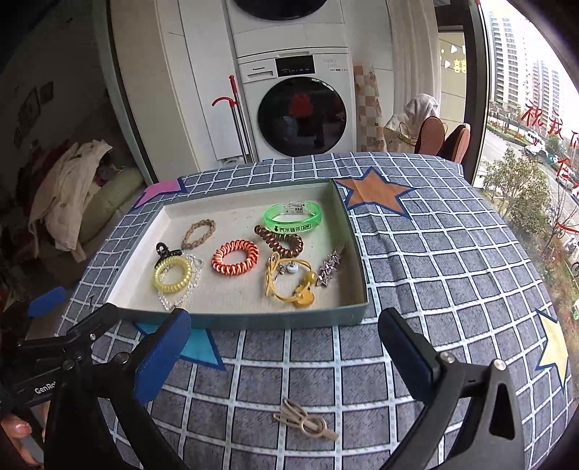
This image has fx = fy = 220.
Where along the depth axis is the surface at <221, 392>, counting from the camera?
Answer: 6.1 inches.
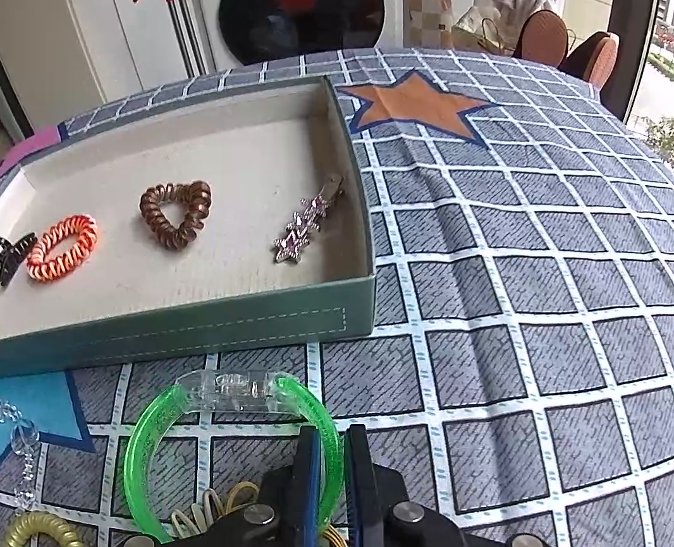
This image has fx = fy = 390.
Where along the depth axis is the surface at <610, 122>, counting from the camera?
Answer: 12.0 inches.
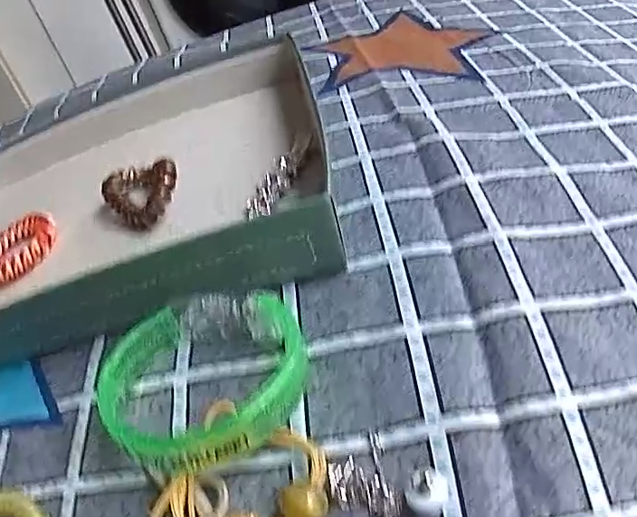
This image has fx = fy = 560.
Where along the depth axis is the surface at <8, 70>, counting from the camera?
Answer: 38.3 inches.
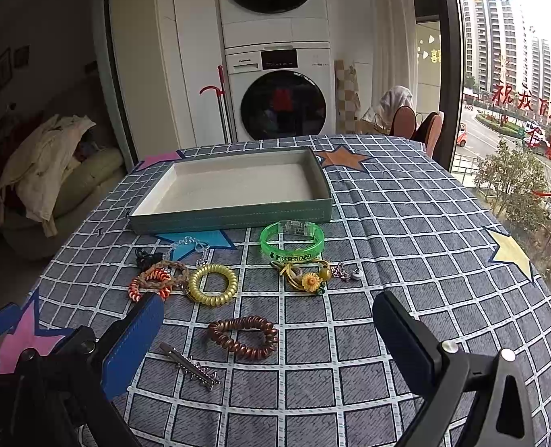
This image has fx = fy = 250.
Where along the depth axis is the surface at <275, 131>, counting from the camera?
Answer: 55.1 inches.
